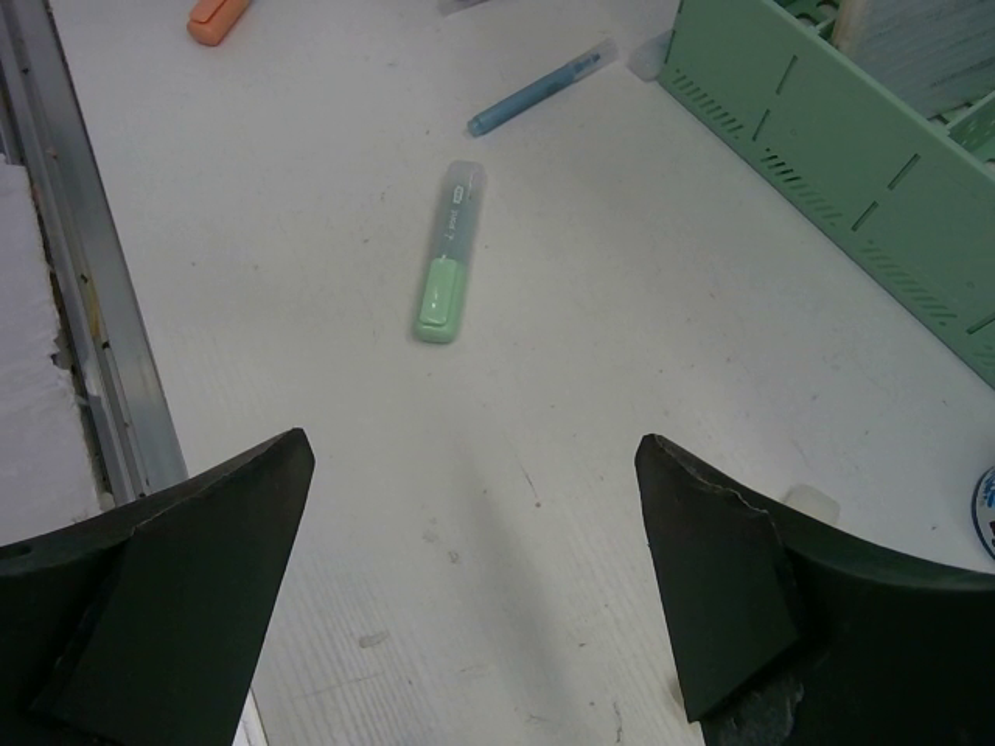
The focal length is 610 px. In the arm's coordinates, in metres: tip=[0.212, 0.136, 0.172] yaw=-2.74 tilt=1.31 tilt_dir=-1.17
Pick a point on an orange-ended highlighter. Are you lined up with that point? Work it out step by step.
Orange-ended highlighter: pixel (202, 30)
Spot straight below the gripper: (481, 550)
Gap right in the picture ≈ -0.200 m
Gap up in the picture ≈ 0.342 m
Picture right, in the arm's axes = (cos(yaw), sin(yaw)) = (cos(-2.74), sin(-2.74)) = (-0.920, -0.391)
Picture up, in the arm's axes = (-sin(yaw), cos(yaw)) = (0.391, -0.920)
Move = gap right · picture right + gap up · picture up = -0.200 · (-0.920, -0.391) + 0.342 · (0.391, -0.920) = (0.318, -0.236) m
Target = tip + move = (0.212, 0.136) + (0.318, -0.236) = (0.530, -0.100) m
Length of the move = √(0.318² + (-0.236)²) = 0.396 m
Lined up (within 0.02 m)? 0.396 ≥ 0.02, so no
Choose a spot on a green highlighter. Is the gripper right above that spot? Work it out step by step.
Green highlighter: pixel (440, 314)
Spot straight below the gripper: (481, 550)
Gap right in the picture ≈ -0.024 m
Gap up in the picture ≈ 0.120 m
Picture right, in the arm's axes = (cos(yaw), sin(yaw)) = (cos(-2.74), sin(-2.74)) = (-0.920, -0.391)
Picture up, in the arm's axes = (-sin(yaw), cos(yaw)) = (0.391, -0.920)
Move = gap right · picture right + gap up · picture up = -0.024 · (-0.920, -0.391) + 0.120 · (0.391, -0.920) = (0.069, -0.101) m
Target = tip + move = (0.212, 0.136) + (0.069, -0.101) = (0.281, 0.035) m
Length of the move = √(0.069² + (-0.101)²) = 0.122 m
Lined up (within 0.02 m)? 0.122 ≥ 0.02, so no
